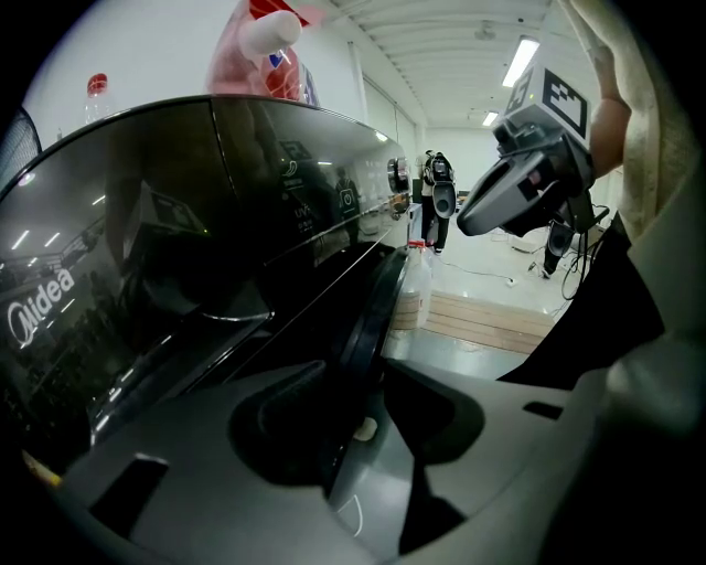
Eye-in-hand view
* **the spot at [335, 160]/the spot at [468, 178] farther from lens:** the spot at [468, 178]
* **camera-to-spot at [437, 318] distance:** 1147 millimeters
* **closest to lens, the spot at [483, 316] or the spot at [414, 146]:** the spot at [483, 316]
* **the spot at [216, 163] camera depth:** 52 millimeters
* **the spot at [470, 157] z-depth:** 2301 millimeters
